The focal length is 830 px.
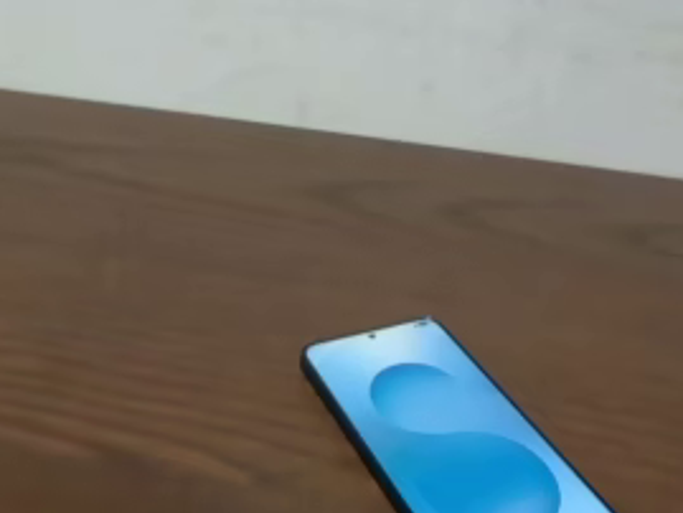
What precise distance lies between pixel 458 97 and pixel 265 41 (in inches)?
5.64

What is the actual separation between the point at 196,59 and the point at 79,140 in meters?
0.104

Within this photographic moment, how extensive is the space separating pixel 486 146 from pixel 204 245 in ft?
0.821

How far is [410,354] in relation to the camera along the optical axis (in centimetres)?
38.5

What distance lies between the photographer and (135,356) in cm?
37.1

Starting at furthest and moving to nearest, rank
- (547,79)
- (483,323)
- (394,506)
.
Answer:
1. (547,79)
2. (483,323)
3. (394,506)

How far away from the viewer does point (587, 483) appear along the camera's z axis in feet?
1.078

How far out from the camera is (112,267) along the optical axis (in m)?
0.432

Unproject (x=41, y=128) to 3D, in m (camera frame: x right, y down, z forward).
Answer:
(-0.207, -0.089, 0.567)

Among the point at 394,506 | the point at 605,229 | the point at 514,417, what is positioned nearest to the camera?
the point at 394,506

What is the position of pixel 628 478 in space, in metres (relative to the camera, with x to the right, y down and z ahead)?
(0.119, 0.092, 0.343)

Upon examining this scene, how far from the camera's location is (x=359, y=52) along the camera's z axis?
22.97 inches

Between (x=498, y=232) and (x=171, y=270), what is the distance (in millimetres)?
205

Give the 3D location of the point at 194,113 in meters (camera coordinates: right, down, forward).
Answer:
(-0.110, -0.107, 0.616)

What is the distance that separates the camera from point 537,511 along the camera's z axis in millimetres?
313

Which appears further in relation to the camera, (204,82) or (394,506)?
(204,82)

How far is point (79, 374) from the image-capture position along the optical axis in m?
0.357

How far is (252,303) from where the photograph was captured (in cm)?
42.0

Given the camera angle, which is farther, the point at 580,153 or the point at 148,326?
the point at 580,153

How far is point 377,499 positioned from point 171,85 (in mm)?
388

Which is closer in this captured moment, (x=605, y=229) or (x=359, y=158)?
(x=605, y=229)

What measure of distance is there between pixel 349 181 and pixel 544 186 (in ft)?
0.458

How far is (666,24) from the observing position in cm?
55.9
